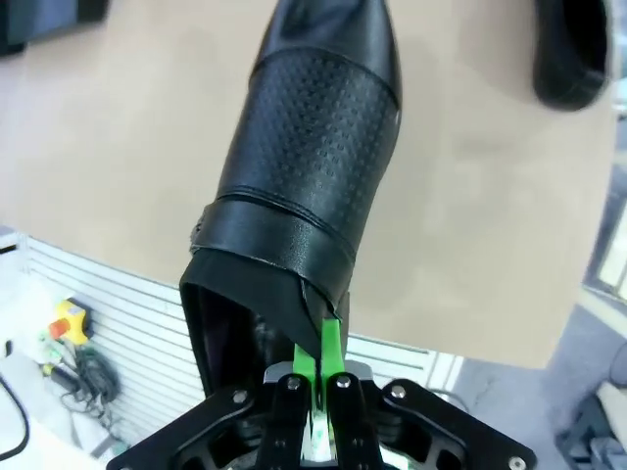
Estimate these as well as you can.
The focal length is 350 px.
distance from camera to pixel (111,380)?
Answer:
Depth: 27.7 inches.
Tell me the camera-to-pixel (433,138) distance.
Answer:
It's about 13.4 inches away.
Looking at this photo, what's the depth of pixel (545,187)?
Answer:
Approximately 12.7 inches.
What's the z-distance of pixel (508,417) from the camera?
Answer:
Somewhere near 52.9 inches.
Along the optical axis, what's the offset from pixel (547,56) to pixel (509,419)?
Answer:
Around 42.3 inches deeper.
